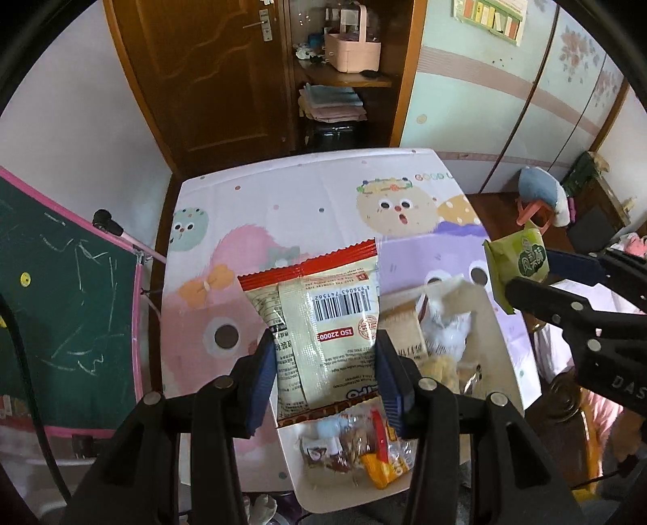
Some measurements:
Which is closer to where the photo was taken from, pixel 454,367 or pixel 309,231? Pixel 454,367.
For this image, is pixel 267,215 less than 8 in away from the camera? No.
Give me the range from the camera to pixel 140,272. About 21.9 in.
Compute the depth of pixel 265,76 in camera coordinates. About 39.0 in.
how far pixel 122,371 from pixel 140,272 About 11.0 in.
